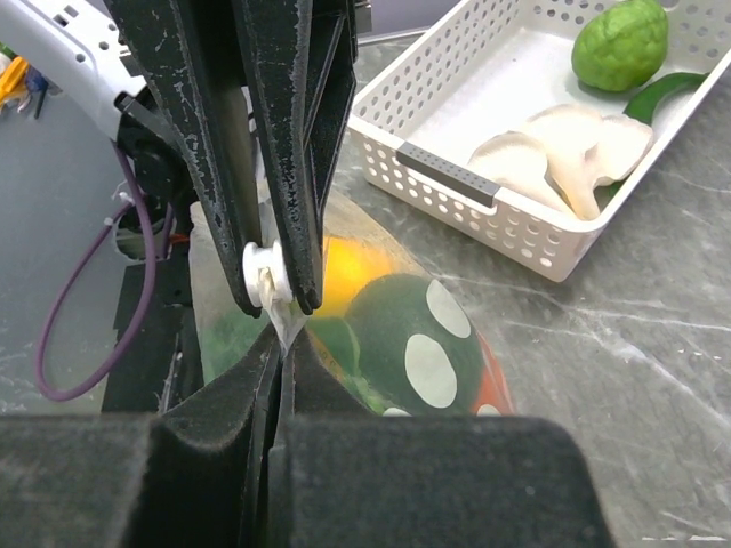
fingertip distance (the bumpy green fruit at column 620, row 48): 42.9 cm
